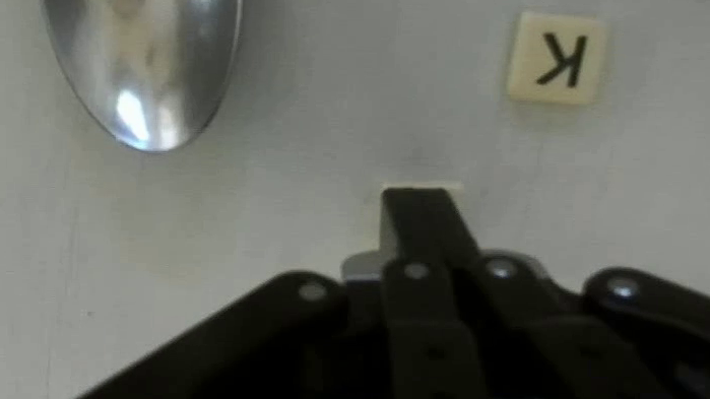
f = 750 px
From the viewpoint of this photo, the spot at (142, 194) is 6.7 in away.
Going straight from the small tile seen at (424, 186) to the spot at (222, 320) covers 2.9 in.
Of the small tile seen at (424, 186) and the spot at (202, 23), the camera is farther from the small tile seen at (424, 186).
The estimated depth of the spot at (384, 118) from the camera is 6.6 in.
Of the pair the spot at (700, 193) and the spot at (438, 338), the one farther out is the spot at (700, 193).
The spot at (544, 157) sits 6.9 in from the camera.
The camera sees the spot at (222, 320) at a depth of 4.4 in.
